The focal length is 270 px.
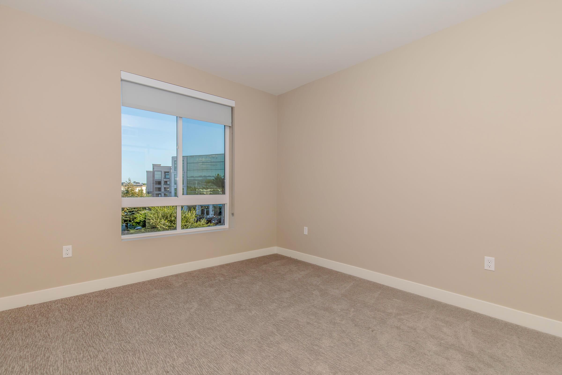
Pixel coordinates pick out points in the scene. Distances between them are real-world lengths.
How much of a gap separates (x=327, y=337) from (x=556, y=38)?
9.16 ft

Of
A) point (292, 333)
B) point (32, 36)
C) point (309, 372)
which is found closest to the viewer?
point (309, 372)

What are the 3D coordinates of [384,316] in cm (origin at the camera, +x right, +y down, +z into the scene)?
(87, 108, 227)

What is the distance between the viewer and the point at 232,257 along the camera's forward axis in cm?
392

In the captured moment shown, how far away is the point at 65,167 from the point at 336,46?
119 inches

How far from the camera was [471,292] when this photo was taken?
2424mm

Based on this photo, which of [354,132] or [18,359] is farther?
[354,132]

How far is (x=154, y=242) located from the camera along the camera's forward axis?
3203mm

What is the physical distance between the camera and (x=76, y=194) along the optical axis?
2.69 m

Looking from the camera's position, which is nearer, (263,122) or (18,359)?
(18,359)

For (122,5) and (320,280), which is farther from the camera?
(320,280)

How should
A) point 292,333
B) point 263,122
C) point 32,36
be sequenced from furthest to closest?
point 263,122
point 32,36
point 292,333

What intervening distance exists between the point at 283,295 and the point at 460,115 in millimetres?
2395

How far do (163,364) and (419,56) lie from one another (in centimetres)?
342

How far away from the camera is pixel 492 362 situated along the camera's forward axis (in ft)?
5.49

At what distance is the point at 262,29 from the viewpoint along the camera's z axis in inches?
104

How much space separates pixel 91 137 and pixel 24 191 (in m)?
0.74

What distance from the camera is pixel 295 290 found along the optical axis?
2.85 metres

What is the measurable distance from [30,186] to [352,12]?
3279 millimetres

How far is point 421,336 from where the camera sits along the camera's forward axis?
1951 mm

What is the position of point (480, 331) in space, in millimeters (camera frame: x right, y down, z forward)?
(1506, 1087, 2043)

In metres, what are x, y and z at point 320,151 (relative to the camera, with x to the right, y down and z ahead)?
(0.55, -0.50, 3.77)

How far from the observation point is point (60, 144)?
2.61 m
